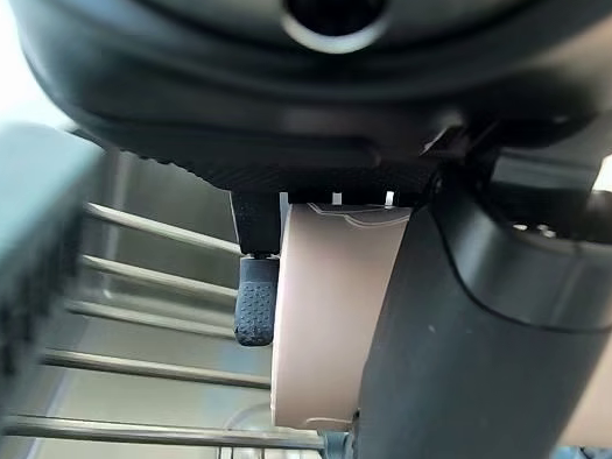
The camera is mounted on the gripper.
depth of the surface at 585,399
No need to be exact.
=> 3 in.
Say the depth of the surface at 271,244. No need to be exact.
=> 6 in.
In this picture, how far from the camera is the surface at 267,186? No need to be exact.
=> 4 in.
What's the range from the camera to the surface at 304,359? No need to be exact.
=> 3 in.
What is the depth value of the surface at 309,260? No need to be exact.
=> 4 in.
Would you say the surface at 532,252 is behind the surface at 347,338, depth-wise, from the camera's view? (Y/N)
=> N.
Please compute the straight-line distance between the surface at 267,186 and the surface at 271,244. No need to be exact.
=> 2 in.
